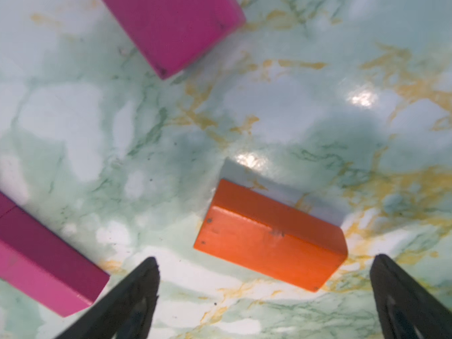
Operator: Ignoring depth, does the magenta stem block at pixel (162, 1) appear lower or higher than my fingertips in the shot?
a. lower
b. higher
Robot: b
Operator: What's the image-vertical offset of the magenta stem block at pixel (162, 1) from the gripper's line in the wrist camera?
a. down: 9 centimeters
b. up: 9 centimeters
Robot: b
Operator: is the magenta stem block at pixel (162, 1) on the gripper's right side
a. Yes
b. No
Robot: b
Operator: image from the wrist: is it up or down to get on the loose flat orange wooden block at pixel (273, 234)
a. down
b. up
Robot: b
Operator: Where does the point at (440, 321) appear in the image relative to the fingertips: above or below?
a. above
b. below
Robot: b
